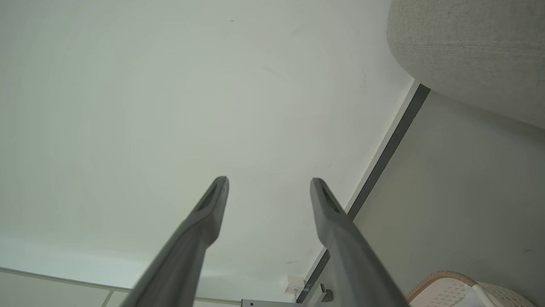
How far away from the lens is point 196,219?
7.9cm

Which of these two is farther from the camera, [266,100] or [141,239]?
[141,239]

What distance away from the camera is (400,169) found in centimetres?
62.4

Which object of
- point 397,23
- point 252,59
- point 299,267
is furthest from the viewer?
point 299,267

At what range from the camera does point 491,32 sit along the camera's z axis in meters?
0.159

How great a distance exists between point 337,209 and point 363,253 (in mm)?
22

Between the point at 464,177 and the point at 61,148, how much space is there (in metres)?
1.068

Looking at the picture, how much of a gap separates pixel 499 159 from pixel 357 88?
0.339 m

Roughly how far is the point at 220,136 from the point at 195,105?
0.112 meters

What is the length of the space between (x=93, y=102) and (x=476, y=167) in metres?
0.935

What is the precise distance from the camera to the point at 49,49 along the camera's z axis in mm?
472

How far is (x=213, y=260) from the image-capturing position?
0.871 metres

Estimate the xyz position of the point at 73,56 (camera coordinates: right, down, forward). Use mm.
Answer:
(-489, -240, 485)

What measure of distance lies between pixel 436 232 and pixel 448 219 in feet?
0.142

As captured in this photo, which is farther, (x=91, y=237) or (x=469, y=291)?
(x=91, y=237)

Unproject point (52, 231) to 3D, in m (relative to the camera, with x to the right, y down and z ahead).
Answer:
(-0.834, 0.298, 0.744)

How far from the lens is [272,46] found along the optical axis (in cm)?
51.2

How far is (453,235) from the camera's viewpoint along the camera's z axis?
43.5 centimetres

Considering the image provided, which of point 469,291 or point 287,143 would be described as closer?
point 469,291

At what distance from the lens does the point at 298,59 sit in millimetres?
529

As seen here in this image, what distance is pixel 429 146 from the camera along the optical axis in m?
0.539

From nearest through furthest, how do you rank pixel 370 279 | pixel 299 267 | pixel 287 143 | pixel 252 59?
pixel 370 279 < pixel 252 59 < pixel 287 143 < pixel 299 267

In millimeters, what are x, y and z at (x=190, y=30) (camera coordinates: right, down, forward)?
(-193, -295, 485)
